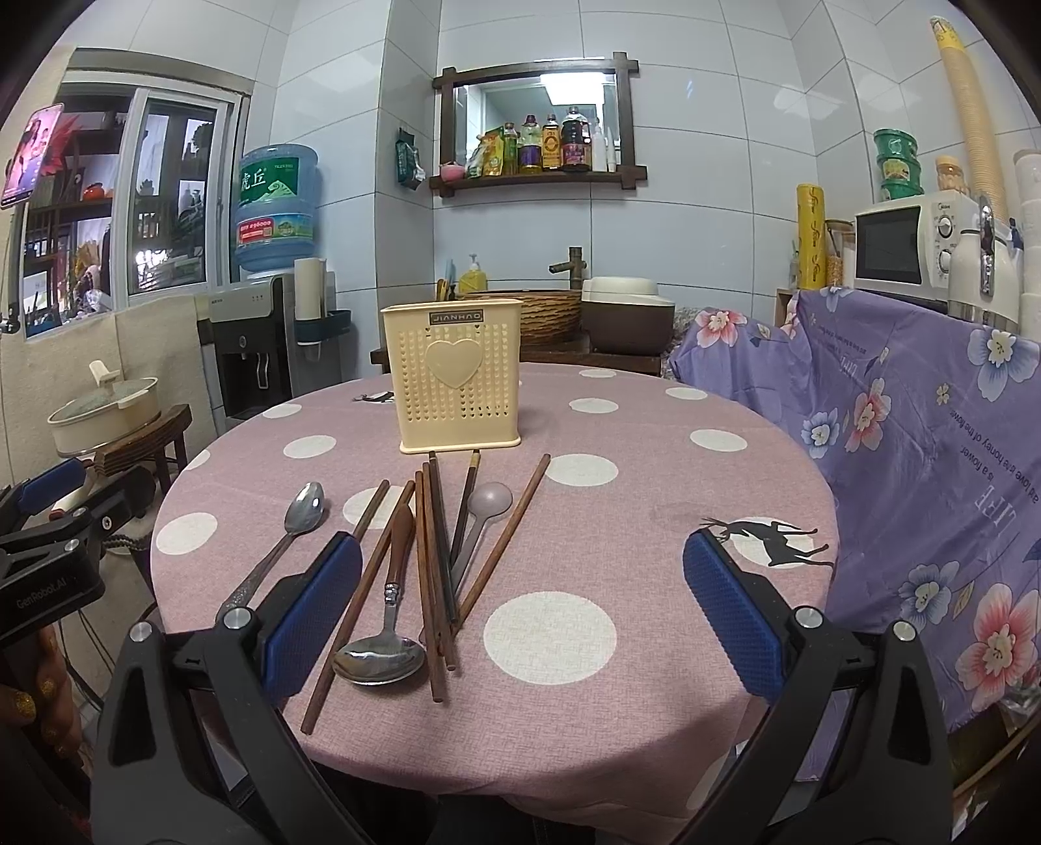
### To pick up the cream plastic utensil holder located at 456,384, how wide is it across?
(A) 25.2cm
(B) 13.0cm
(C) 48.9cm
(D) 6.7cm
(B)

### Which is the more faraway one, the pale pinkish spoon located at 485,514 or the cream plastic utensil holder located at 456,384?
(A) the cream plastic utensil holder
(B) the pale pinkish spoon
(A)

### Between the wooden-handled spoon located at 388,624 and the round table located at 651,520, which is further from where the shot was taken?
(A) the round table
(B) the wooden-handled spoon
(A)

